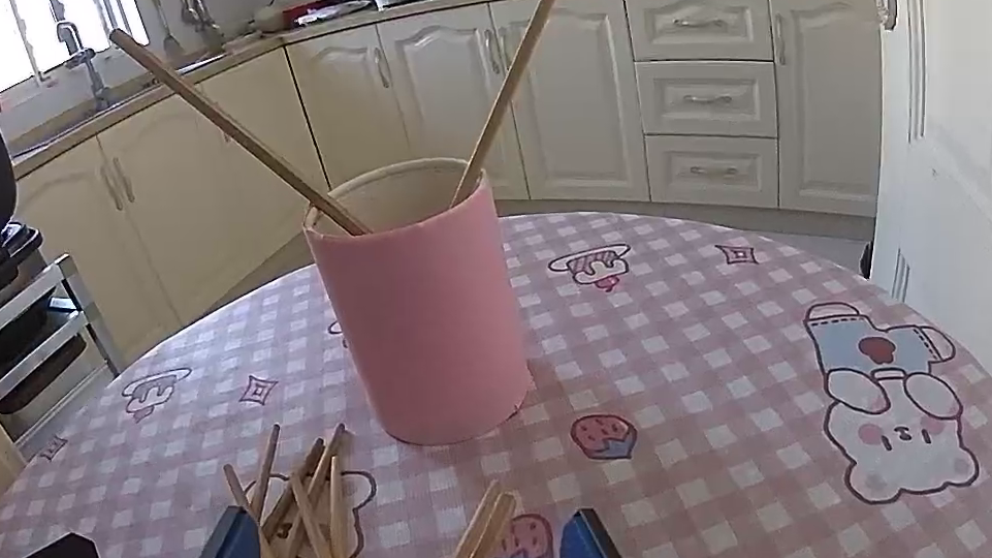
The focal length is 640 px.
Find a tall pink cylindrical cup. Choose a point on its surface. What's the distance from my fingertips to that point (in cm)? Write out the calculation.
Where the fingertips would meet: pixel (413, 535), depth ≈ 12.9 cm
Tall pink cylindrical cup: pixel (423, 300), depth ≈ 24.7 cm
Ahead = object depth - fingertip depth = 24.7 - 12.9 = 11.8 cm
Right of the fingertips ≈ 0.5 cm
Down from the fingertips ≈ -5.9 cm
Total distance = √(ahead² + right² + down²) = √(11.8² + 0.5² + (-5.9)²) = 13.2 cm
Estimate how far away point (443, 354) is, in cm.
26.3
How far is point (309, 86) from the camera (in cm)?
212.3
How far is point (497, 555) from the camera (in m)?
0.232
